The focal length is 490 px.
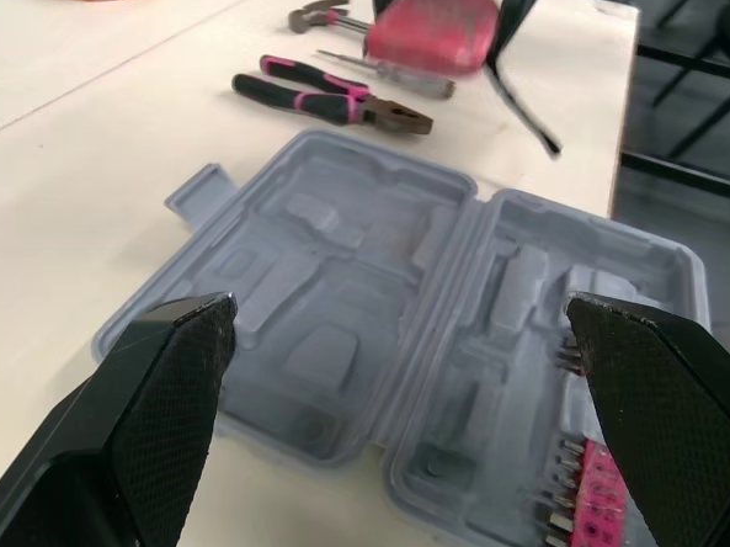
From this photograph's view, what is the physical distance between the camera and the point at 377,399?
195mm

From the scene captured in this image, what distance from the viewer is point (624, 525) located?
0.177 m

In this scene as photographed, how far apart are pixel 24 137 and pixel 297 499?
0.296 m

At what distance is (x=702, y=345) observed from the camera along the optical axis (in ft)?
0.234

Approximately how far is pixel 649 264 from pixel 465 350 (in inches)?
5.16

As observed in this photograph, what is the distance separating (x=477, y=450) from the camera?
193 mm

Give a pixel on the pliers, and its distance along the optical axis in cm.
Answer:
[334, 95], 35.3 cm

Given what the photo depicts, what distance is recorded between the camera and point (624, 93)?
438mm

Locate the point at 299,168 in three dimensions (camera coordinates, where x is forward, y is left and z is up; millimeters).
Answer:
(304, 41, 67)

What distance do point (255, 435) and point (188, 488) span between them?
108 millimetres

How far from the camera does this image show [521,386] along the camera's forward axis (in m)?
0.214

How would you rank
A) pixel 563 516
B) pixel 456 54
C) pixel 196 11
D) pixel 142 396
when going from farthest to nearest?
pixel 196 11
pixel 456 54
pixel 563 516
pixel 142 396

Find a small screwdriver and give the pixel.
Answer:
(382, 69)

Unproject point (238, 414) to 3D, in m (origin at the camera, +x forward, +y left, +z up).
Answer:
(0.190, 0.050, -0.055)

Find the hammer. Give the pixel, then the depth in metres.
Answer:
(320,16), 0.458 metres

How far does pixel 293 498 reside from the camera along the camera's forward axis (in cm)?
17.8

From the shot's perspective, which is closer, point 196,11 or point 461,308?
point 461,308

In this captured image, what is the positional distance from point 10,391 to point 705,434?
0.233m

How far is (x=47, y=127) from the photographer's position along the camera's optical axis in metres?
0.321

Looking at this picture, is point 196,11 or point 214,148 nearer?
point 214,148
